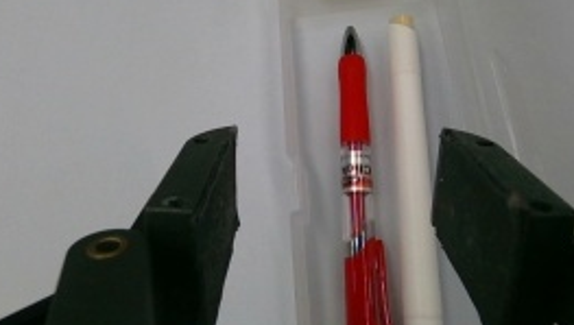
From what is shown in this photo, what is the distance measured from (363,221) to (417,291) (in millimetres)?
31

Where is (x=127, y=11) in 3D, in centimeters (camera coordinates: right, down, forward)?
(-7.9, -7.5, 23.0)

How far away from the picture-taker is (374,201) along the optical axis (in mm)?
183

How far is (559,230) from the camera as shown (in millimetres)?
69

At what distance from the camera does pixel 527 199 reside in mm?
71

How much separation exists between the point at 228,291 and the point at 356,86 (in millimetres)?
94

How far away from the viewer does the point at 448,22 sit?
20.4 cm

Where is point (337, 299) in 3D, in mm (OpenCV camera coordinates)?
(18, 49, 175)

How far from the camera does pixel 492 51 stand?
0.20 m

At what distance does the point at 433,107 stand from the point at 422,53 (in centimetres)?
2.6

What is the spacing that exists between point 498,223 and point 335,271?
4.26 inches

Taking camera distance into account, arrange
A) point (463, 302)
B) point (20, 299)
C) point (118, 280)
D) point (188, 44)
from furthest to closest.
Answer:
1. point (188, 44)
2. point (20, 299)
3. point (463, 302)
4. point (118, 280)

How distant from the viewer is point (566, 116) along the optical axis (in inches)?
7.25

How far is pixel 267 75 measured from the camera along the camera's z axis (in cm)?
20.8

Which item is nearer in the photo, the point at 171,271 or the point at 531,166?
the point at 171,271

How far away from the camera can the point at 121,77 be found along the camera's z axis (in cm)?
21.8

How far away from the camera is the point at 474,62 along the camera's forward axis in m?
0.20

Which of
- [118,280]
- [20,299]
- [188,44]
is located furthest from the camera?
[188,44]

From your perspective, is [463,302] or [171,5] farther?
[171,5]

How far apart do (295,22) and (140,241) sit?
0.542 feet

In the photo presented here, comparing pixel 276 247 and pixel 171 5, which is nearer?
pixel 276 247

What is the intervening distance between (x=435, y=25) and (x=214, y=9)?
10.2cm

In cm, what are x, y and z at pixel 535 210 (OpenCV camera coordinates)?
(3.6, 0.7, 7.0)
